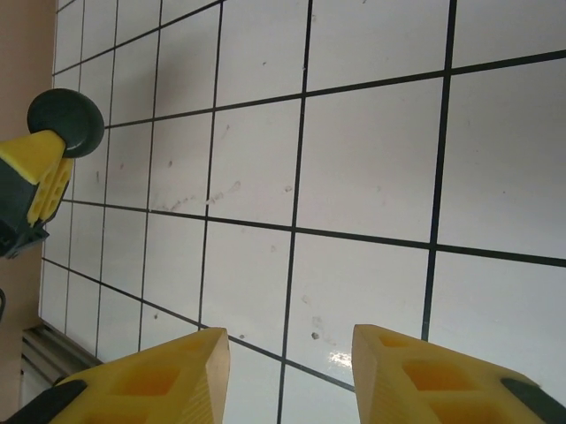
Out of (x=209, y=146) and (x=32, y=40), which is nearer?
(x=209, y=146)

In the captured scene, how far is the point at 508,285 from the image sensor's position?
178 millimetres

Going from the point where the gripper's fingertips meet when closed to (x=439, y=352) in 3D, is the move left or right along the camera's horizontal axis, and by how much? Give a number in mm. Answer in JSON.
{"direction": "right", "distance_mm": 31}

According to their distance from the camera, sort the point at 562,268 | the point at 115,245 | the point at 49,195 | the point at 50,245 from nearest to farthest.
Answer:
the point at 562,268
the point at 49,195
the point at 115,245
the point at 50,245

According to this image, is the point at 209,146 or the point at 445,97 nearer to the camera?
the point at 445,97

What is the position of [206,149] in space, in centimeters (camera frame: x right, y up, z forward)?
(-7.1, 6.1, 32.5)

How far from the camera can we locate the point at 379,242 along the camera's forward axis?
22.0 cm

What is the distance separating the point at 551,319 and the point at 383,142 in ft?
0.422

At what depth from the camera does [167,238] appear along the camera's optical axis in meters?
0.359

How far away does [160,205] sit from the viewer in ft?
1.208

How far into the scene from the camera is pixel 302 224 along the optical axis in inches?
10.11

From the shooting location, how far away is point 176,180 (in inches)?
13.88

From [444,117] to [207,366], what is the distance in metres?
0.188

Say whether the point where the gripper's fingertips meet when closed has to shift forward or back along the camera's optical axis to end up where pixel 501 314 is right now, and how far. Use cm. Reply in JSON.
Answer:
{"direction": "forward", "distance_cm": 8.6}

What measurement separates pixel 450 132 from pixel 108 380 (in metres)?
0.199

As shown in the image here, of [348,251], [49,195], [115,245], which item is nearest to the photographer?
[348,251]

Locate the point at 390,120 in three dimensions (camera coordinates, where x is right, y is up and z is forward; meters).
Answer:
(0.067, 0.060, 0.218)

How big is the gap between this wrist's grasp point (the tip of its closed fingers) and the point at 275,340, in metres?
0.188

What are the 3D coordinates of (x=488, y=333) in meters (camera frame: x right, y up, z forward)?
(0.109, -0.062, 0.183)

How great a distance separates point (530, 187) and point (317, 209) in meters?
0.125

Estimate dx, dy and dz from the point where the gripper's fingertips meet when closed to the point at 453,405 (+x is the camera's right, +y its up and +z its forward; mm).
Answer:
(26, 3, -36)

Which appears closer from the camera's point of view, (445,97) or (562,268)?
(562,268)

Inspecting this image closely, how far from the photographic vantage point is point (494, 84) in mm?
183

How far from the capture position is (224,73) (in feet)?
1.025

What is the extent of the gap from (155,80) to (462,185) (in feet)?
1.086

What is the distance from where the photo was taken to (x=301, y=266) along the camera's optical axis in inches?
10.12

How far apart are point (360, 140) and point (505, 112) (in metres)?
0.082
